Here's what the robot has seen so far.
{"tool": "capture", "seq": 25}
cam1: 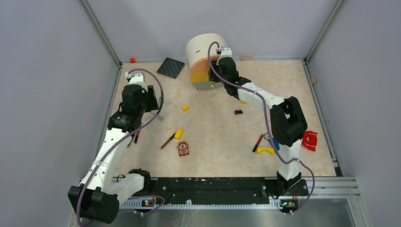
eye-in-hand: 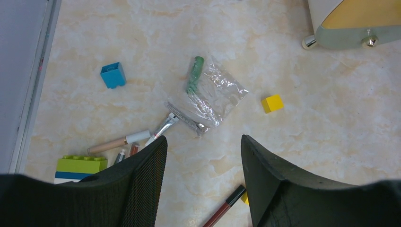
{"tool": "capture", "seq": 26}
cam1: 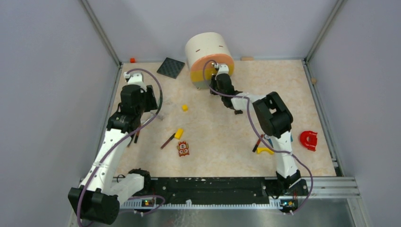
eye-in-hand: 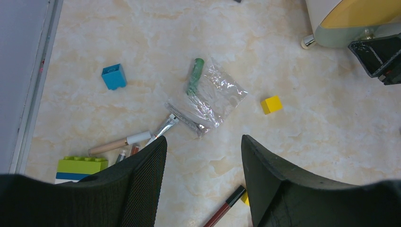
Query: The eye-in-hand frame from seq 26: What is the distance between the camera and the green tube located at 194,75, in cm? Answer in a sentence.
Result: The green tube located at 194,75 is at a depth of 36.7 cm.
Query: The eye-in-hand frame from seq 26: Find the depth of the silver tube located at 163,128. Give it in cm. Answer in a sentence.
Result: The camera depth at the silver tube located at 163,128 is 35.1 cm.
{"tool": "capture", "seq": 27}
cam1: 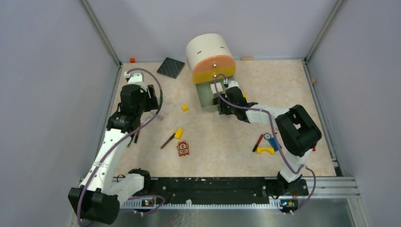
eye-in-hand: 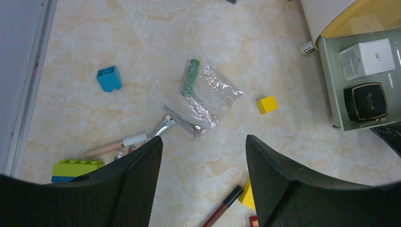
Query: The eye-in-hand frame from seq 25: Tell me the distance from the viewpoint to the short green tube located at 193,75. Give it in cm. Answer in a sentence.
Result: Looking through the camera, the short green tube located at 193,75 is about 36.2 cm away.
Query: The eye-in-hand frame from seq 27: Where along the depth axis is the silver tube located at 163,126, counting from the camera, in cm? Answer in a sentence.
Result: Along the camera's viewing axis, the silver tube located at 163,126 is 35.3 cm out.
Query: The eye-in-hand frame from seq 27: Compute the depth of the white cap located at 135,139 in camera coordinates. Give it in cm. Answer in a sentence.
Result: The estimated depth of the white cap located at 135,139 from the camera is 34.1 cm.
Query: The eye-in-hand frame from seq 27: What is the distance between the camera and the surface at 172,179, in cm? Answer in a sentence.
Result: The z-distance from the camera to the surface at 172,179 is 34.7 cm.
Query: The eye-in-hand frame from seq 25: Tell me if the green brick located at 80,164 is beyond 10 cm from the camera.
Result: yes
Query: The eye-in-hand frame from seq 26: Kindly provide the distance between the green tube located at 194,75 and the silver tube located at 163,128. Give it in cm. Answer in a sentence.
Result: Measured in 3D, the distance from the green tube located at 194,75 to the silver tube located at 163,128 is 10.8 cm.
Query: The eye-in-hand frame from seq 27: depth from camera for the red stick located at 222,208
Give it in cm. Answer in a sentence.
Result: The red stick located at 222,208 is at a depth of 33.5 cm.
